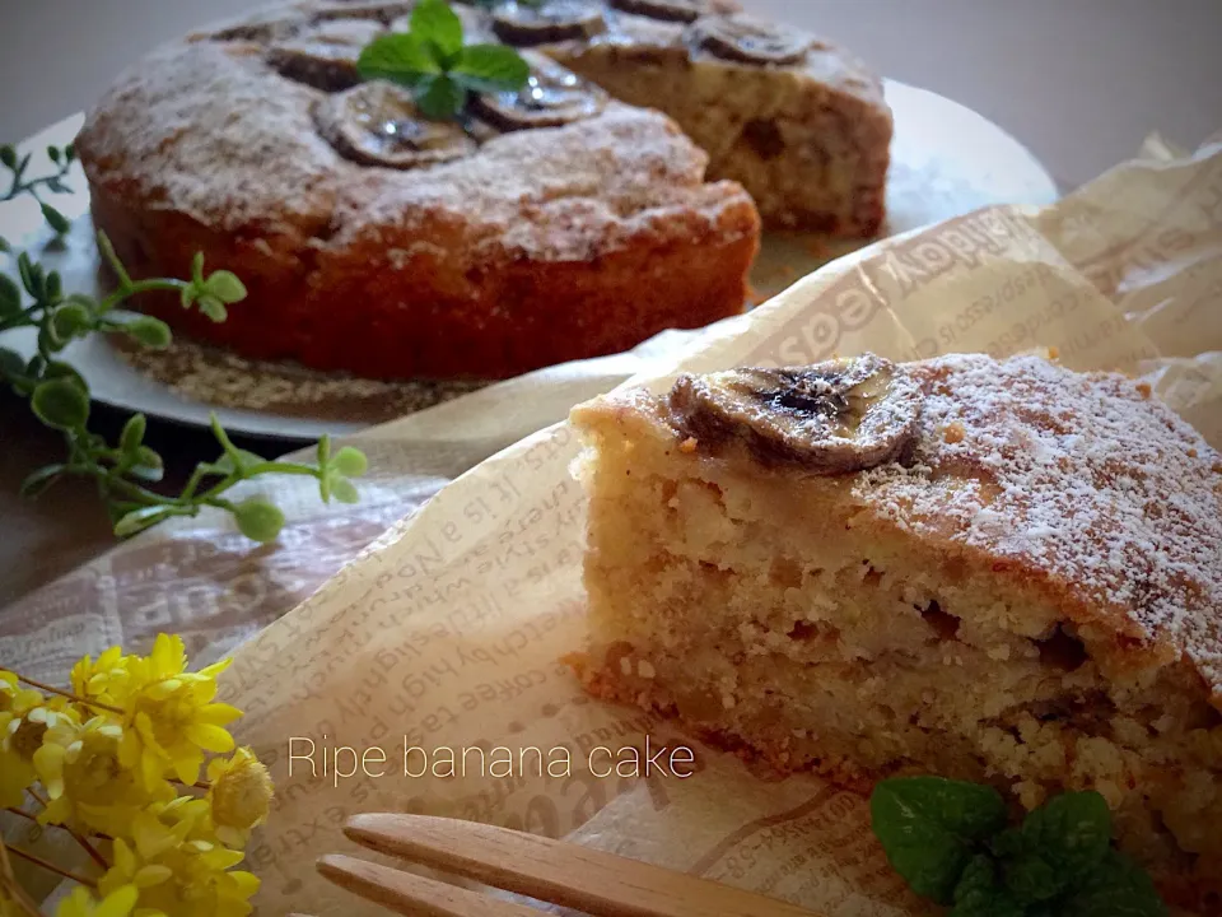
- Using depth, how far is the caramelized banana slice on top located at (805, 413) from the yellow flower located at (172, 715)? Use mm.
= 83
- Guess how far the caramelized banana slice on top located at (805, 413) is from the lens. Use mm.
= 211
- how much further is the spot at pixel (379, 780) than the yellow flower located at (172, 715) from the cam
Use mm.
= 29
